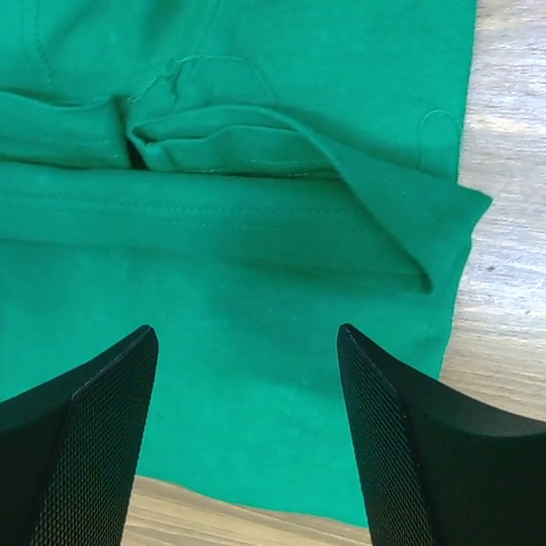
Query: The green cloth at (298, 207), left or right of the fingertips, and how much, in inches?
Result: 0.7 inches to the right.
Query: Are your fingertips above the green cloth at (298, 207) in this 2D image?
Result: No.
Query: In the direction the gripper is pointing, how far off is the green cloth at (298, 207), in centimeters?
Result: Something like 3.2 centimeters.
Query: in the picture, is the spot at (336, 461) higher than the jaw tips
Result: No.
